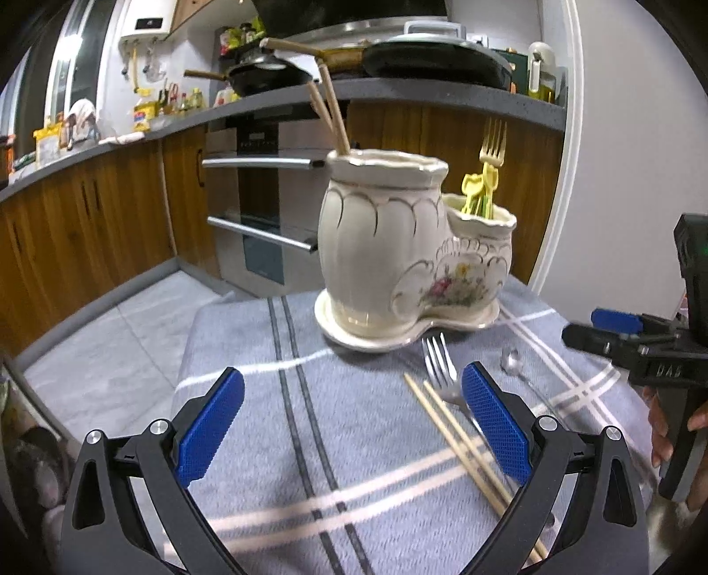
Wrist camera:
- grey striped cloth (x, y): (248,424)
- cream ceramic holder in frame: Yes
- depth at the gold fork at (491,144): 24.2 centimeters
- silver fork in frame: Yes
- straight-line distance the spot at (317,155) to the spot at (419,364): 54.3 centimeters
